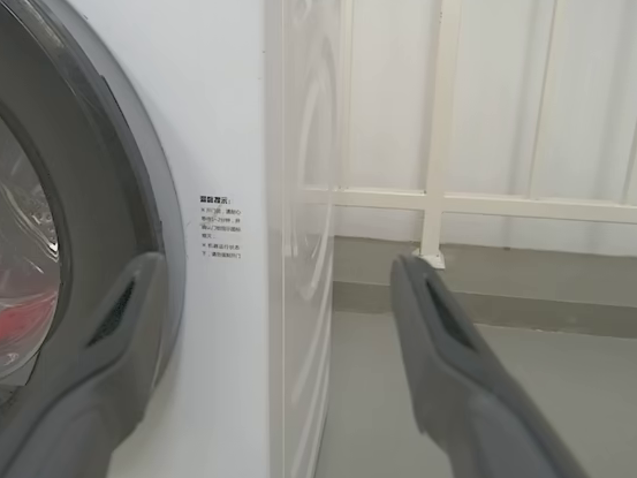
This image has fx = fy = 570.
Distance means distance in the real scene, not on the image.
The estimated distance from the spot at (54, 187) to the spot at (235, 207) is 12.9 centimetres.
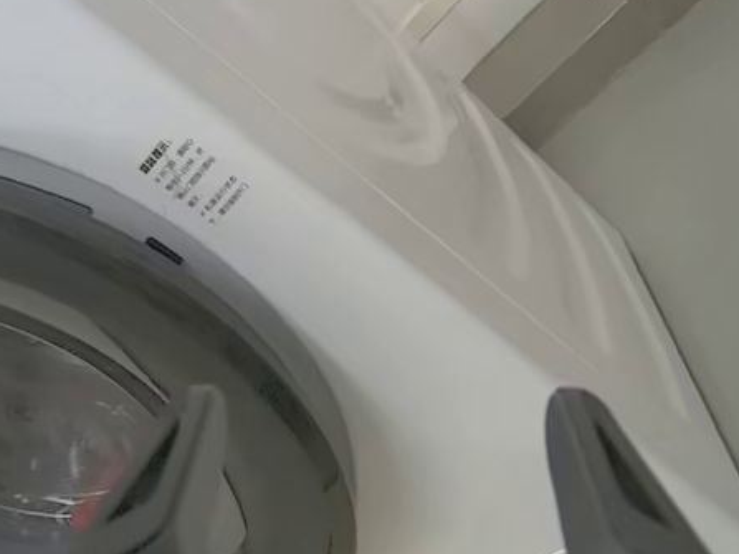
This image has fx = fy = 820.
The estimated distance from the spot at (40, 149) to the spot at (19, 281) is 6.5 centimetres.
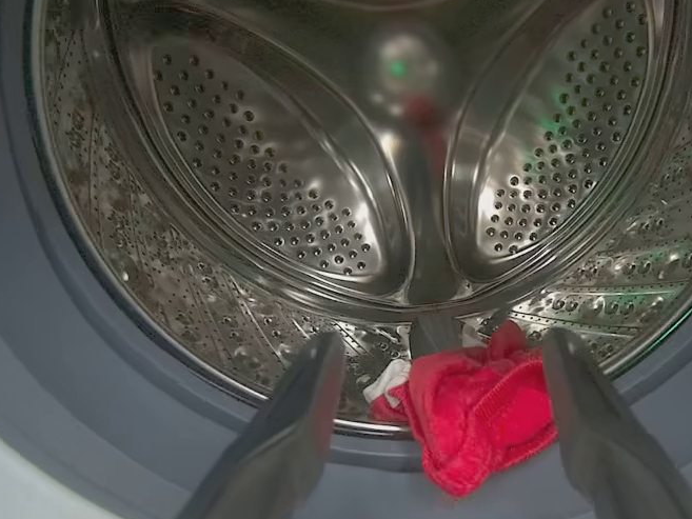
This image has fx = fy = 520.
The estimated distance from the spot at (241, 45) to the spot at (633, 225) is 38.9 centimetres.
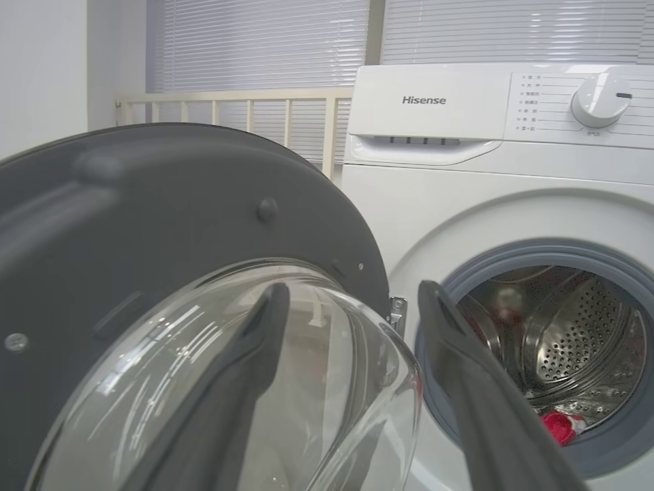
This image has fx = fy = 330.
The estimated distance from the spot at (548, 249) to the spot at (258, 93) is 130.8 centimetres.
